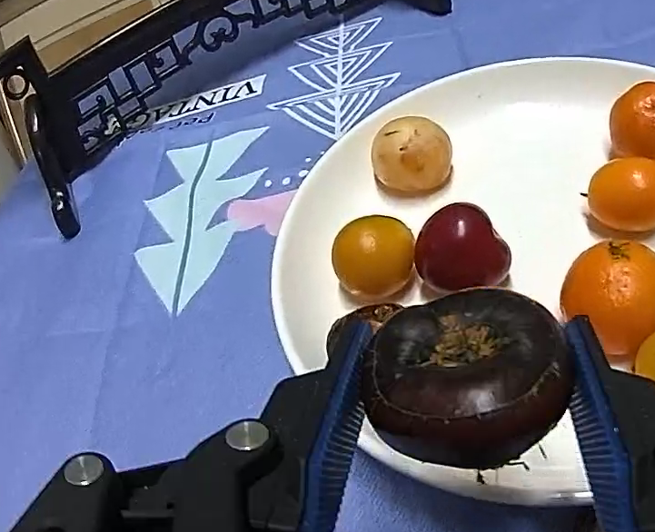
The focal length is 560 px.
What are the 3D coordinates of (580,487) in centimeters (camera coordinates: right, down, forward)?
(7.3, 7.1, 15.0)

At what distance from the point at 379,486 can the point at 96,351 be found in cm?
18.8

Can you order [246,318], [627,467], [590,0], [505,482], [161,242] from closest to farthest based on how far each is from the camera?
[627,467]
[505,482]
[246,318]
[161,242]
[590,0]

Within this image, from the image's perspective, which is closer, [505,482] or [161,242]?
[505,482]

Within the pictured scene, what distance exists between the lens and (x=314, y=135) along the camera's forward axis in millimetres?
377

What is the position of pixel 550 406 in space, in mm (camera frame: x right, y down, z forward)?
(39, 27, 94)

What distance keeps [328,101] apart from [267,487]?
1.163ft

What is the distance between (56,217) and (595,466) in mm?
404

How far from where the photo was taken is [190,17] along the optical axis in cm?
43.4

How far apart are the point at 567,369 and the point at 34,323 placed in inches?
13.76

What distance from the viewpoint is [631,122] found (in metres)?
0.232

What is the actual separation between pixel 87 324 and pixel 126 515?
277 mm

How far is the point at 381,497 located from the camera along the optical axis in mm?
203

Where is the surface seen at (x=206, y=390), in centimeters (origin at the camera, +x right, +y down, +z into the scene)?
(-6.1, 6.1, 26.5)

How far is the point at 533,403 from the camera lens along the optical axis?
0.093 metres

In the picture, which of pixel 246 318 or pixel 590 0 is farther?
pixel 590 0

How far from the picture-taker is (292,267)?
0.829 ft

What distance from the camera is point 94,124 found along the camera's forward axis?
1.465ft

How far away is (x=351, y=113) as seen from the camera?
38.3cm

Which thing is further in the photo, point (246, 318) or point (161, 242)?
point (161, 242)

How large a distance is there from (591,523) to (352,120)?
30.0 centimetres

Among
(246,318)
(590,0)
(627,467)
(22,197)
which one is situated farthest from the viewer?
(22,197)

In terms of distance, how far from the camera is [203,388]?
267 millimetres
